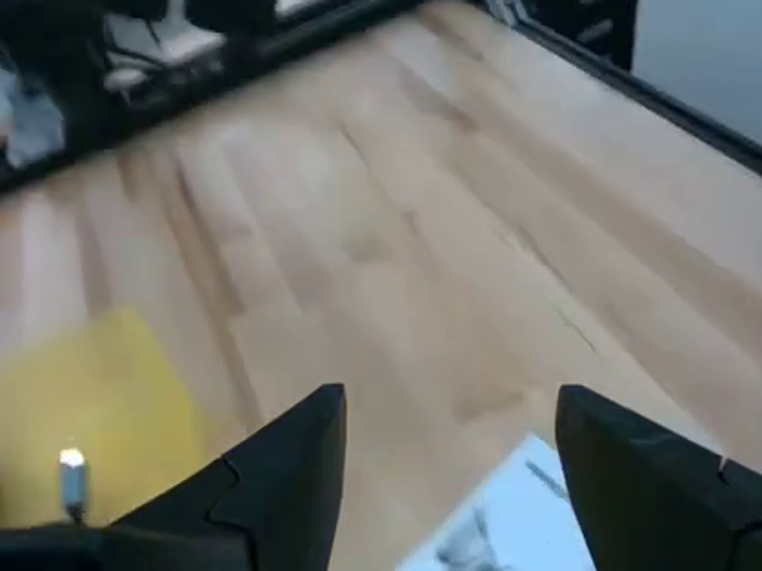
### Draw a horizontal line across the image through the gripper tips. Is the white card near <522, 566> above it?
No.

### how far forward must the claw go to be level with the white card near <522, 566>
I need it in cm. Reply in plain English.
9.0 centimetres more.

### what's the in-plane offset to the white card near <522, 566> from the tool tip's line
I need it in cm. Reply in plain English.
Correction is 3.9 centimetres right and 12.2 centimetres down.

